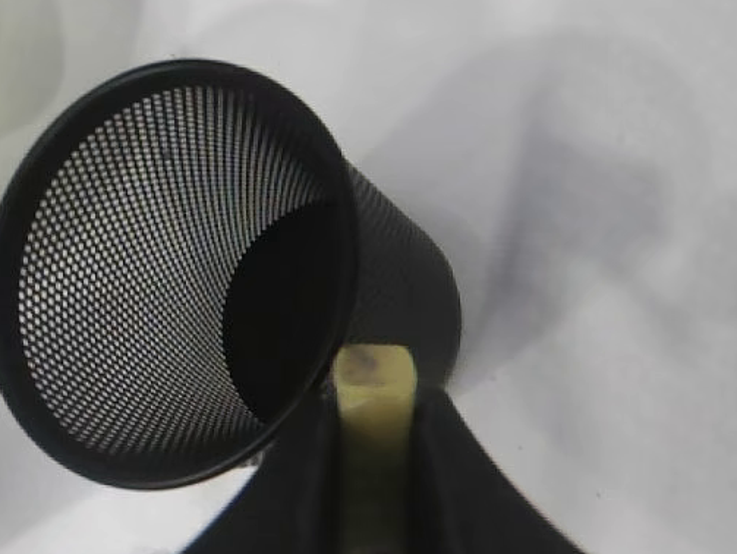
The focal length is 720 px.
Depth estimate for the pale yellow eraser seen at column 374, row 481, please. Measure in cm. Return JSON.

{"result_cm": 10.5}

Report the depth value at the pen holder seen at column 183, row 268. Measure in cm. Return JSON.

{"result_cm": 20.1}

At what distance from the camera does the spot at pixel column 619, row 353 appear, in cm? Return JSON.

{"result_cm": 21.9}

